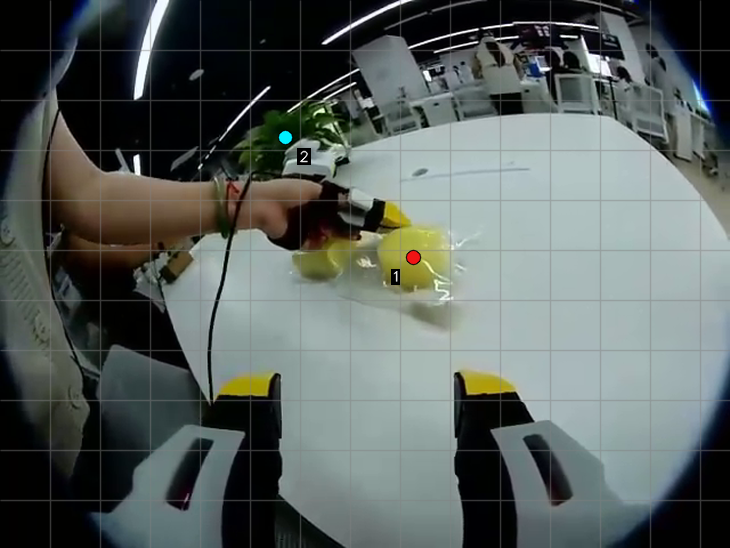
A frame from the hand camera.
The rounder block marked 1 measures 8 centimetres across.
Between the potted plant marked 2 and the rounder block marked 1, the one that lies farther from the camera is the potted plant.
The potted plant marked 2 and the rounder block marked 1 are 67 centimetres apart.
